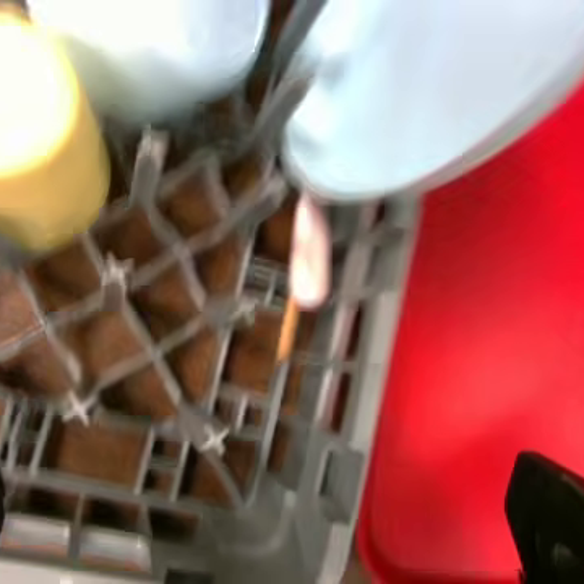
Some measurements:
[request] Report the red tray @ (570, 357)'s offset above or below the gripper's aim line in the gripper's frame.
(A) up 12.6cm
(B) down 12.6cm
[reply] B
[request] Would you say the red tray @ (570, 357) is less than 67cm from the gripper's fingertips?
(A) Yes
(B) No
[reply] A
